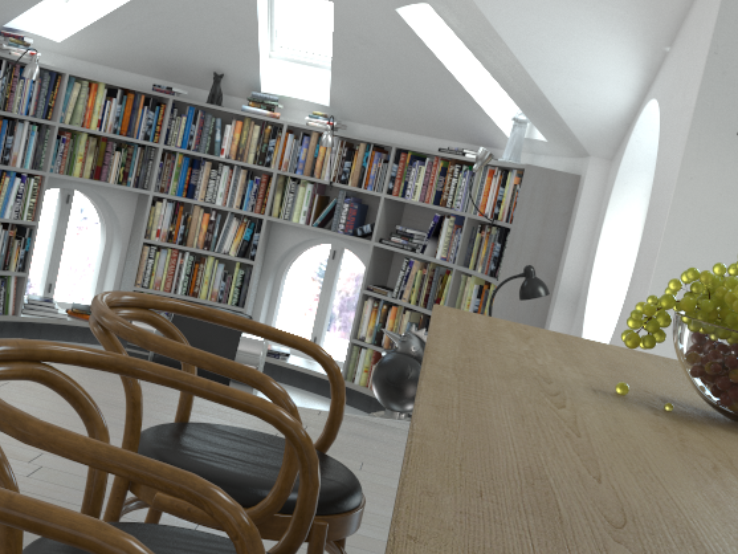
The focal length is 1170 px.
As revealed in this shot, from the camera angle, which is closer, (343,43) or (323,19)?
(343,43)

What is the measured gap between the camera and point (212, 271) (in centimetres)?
946

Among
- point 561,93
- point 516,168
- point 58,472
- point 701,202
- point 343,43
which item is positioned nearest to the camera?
point 58,472

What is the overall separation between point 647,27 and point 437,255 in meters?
3.23

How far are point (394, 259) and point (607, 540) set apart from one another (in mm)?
8307

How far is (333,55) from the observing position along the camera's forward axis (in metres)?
8.89

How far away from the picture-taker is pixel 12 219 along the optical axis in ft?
27.7

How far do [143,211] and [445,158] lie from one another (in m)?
2.42

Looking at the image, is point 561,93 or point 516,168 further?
point 516,168

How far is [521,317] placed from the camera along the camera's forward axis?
7.54m

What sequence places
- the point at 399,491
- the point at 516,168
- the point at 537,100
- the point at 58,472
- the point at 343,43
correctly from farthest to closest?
the point at 343,43
the point at 516,168
the point at 537,100
the point at 58,472
the point at 399,491

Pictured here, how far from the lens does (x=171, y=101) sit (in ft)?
30.0

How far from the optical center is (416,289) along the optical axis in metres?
8.82

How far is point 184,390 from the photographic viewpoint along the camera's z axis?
179cm

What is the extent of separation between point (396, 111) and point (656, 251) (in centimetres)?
446

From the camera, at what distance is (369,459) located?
4.57 metres

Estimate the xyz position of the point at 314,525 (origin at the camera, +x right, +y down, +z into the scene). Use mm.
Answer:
(-97, 442, 2093)

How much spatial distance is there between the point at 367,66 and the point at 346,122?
2.68 ft

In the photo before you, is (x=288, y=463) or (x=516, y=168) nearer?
(x=288, y=463)

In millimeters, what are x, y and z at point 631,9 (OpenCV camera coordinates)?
(1246, -1273, 5680)

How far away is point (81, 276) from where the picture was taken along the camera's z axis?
28.1 meters

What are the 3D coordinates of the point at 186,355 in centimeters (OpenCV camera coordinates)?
(-32, 14, 203)

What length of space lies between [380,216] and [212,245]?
1.42 metres
